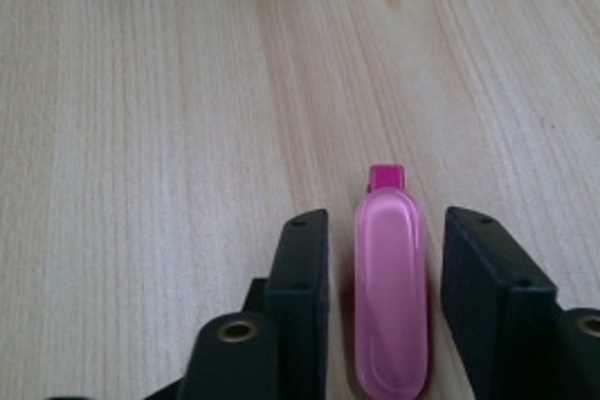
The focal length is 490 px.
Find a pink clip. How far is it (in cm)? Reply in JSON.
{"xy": [389, 255], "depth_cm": 9.3}
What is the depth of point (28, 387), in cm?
10.5
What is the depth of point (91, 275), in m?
0.116
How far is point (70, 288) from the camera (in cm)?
11.4
